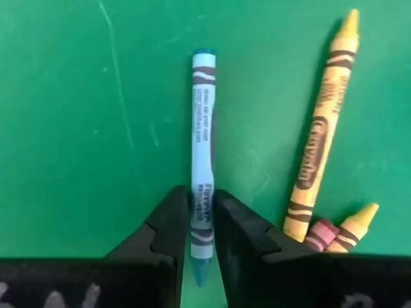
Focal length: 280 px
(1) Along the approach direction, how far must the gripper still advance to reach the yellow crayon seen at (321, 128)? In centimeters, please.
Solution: 0.7 centimeters
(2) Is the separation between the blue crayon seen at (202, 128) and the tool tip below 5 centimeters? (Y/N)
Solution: Y
